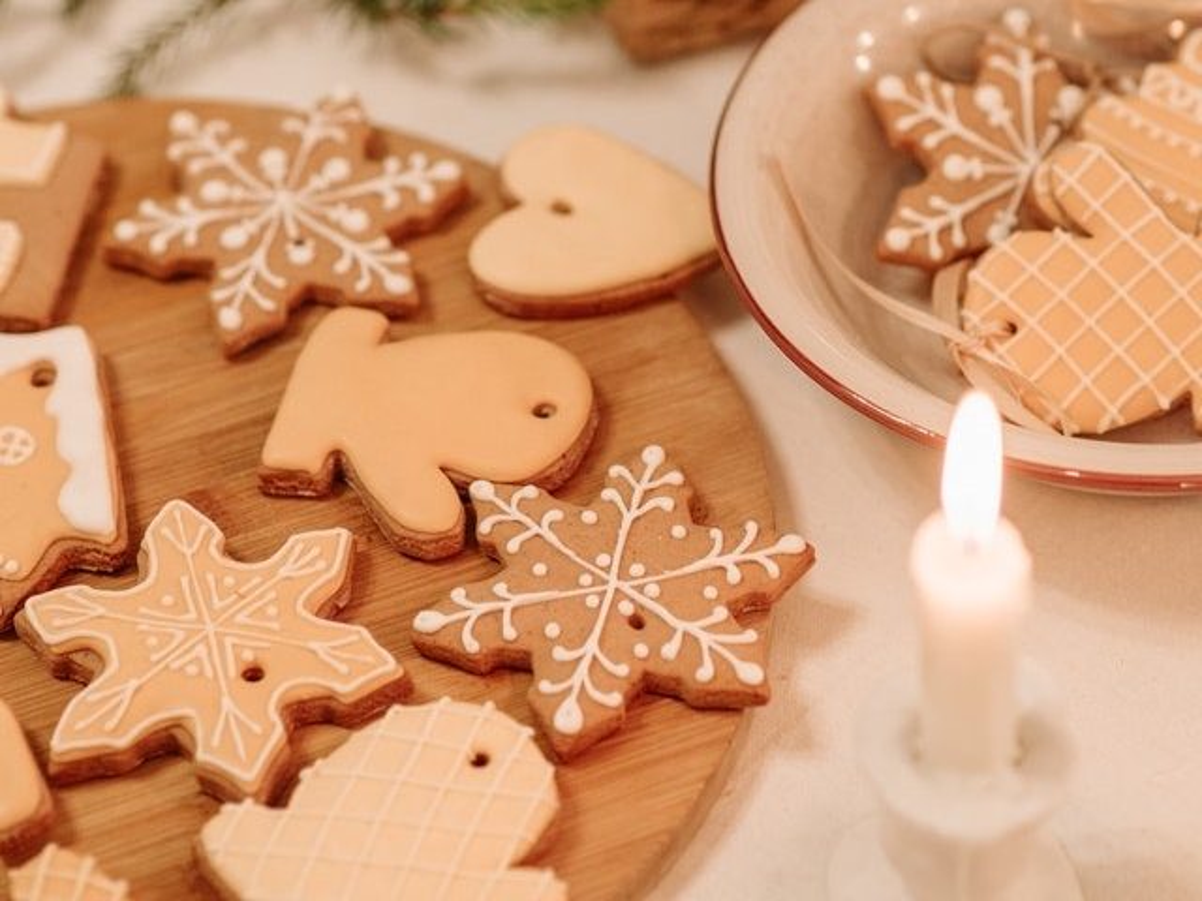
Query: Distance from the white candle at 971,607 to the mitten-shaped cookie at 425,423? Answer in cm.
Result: Roughly 18.8 centimetres.
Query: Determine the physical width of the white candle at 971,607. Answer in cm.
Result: Roughly 1.9 centimetres.
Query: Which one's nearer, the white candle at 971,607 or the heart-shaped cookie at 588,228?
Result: The white candle.
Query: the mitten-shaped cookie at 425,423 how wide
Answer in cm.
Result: Roughly 5.2 centimetres.
